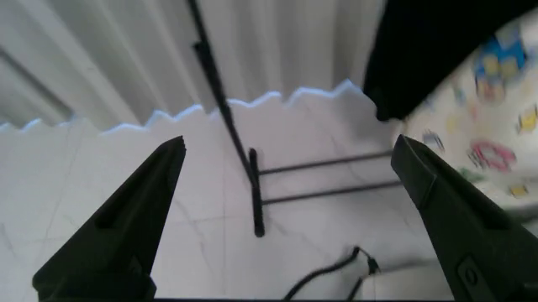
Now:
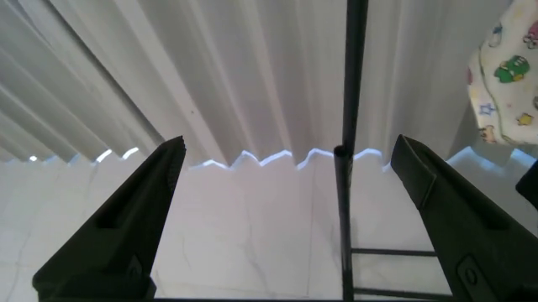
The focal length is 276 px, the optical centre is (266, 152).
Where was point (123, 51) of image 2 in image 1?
out of view
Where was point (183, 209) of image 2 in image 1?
[100, 170]
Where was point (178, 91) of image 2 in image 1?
[70, 46]
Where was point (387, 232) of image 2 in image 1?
[287, 156]
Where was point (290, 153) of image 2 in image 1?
[200, 106]
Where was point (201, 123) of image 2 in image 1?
[103, 80]
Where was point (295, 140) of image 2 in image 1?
[202, 93]
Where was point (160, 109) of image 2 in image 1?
[55, 69]
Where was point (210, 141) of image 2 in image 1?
[117, 99]
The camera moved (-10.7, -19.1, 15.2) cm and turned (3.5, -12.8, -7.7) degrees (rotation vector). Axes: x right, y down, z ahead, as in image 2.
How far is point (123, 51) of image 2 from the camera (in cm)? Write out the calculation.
Same point in image 1: out of view, so can't triangulate
Depth ≈ 97.7 cm
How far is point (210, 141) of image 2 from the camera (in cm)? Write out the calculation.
Same point in image 1: (117, 99)
Lens distortion: small
Without the rotation = (117, 99) rotated by (-3.5, 12.8, 7.7) degrees = (196, 106)
Parallax in y = 106 − 141 = -35 px
Pixels from centre = 106 − 152 = -46 px
Depth = (focal length × move down − pixels from centre × move ahead) ÷ parallax = (276 × (-19.1) − (-46) × 15.2) ÷ (-35) = (-5271.6 − (-699.2)) ÷ (-35) = -4572.4 ÷ (-35) = 130.6 cm
